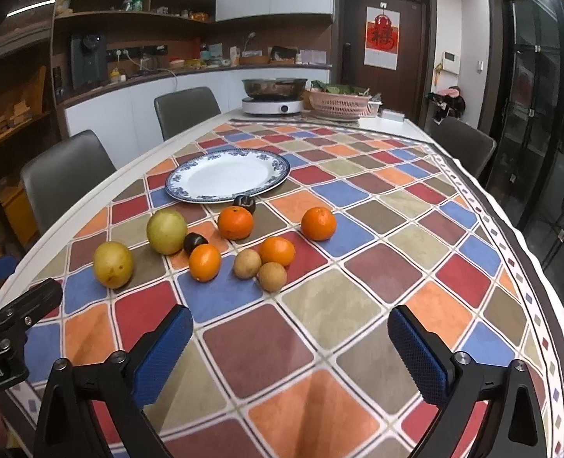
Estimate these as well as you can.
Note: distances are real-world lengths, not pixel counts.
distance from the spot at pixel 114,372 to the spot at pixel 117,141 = 1214 mm.
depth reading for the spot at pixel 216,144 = 570 mm.
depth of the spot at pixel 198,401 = 132 mm.
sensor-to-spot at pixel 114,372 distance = 53 mm.
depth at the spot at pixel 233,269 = 223 mm.
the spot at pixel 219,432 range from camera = 114 mm.
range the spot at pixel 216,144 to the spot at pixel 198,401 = 564 mm.
